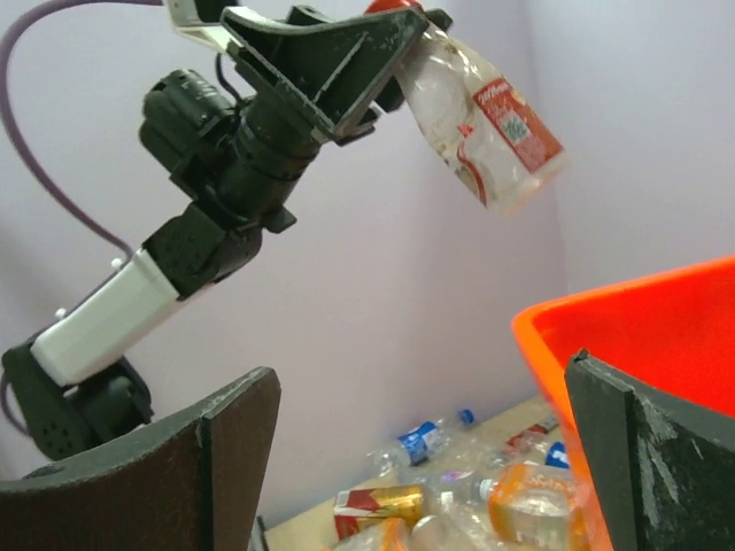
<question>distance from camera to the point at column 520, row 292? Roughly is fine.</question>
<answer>1029 millimeters</answer>
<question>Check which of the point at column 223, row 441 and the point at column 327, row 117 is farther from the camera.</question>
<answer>The point at column 327, row 117</answer>
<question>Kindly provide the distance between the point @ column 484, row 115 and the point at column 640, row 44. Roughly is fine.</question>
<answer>623 millimeters</answer>
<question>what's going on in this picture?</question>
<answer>a black and white robot arm is holding up a clear plastic bottle with a red label near an orange-red bin, with more bottles and a can lying in the background by a pale wall.</answer>
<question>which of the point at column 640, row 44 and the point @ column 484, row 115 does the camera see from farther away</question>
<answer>The point at column 640, row 44</answer>
